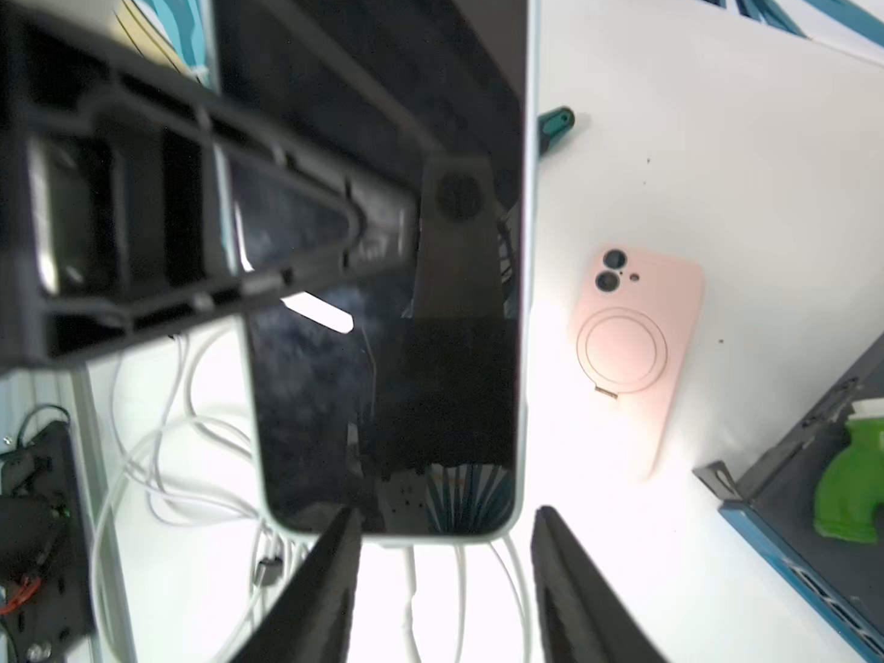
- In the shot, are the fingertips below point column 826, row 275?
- Yes.
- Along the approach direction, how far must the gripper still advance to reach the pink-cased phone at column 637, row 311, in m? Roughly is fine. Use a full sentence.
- The pink-cased phone lies ahead of the gripper tips, along the gripper axis, by 0.19 m.
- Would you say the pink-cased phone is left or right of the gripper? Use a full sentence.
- Horizontally, the pink-cased phone is offset from the gripper to the right.
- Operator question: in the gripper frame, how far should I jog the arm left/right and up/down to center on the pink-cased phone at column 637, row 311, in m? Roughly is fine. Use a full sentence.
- Aligning the claw with the pink-cased phone at column 637, row 311 in the tool frame takes 0.13 m to the right and 0.05 m down.
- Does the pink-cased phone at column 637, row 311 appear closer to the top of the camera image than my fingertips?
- Yes.
